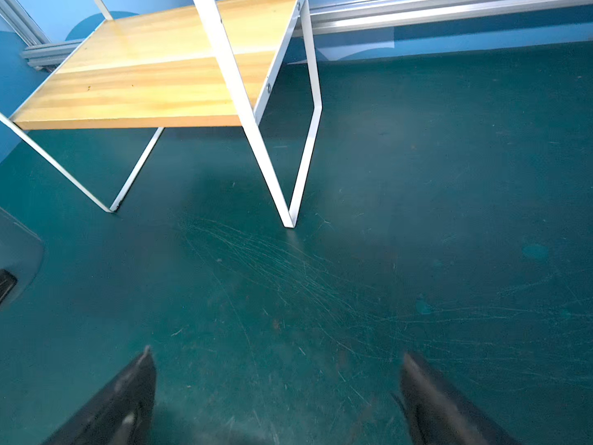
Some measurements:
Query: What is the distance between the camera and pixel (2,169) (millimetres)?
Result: Roughly 517 millimetres from the viewpoint.
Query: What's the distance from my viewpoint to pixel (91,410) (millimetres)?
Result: 68 millimetres from the camera.
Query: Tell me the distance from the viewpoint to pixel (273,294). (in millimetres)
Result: Pixel (273,294) sits about 304 millimetres away.
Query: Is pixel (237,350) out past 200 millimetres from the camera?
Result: Yes.
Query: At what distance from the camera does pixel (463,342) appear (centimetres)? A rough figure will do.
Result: I'd estimate 26 centimetres.
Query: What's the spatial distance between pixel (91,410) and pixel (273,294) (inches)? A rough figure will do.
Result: It's about 9 inches.
